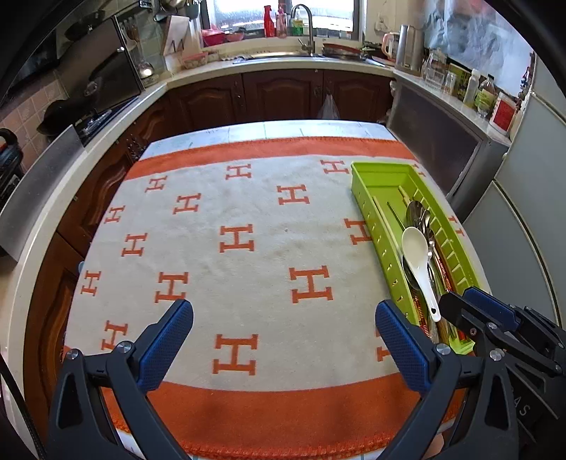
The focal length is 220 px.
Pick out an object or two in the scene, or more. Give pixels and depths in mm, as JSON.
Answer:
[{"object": "green utensil tray", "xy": [374, 176], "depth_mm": 328}, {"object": "white ceramic spoon", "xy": [416, 247], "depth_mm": 241}]

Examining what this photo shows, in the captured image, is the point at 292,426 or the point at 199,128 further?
the point at 199,128

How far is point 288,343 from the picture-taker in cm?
21.0

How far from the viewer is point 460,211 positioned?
597mm

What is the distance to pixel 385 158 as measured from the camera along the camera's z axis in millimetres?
396

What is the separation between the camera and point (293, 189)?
342 mm

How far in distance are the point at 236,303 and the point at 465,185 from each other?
77.4 centimetres

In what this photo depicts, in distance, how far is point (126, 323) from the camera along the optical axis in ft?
0.718

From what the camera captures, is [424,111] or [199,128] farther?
[199,128]

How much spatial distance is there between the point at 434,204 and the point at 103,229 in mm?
580

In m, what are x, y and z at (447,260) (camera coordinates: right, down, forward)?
(0.232, 0.029, 0.239)

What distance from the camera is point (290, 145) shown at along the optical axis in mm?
423

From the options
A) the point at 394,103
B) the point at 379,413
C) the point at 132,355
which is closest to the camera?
the point at 132,355

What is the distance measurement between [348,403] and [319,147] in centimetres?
43.3

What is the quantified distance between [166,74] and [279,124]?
0.876 meters

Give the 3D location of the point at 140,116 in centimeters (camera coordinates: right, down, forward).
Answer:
(-50.5, -43.9, 56.5)

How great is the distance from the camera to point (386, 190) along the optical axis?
1.100 feet

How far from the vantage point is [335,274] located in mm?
254
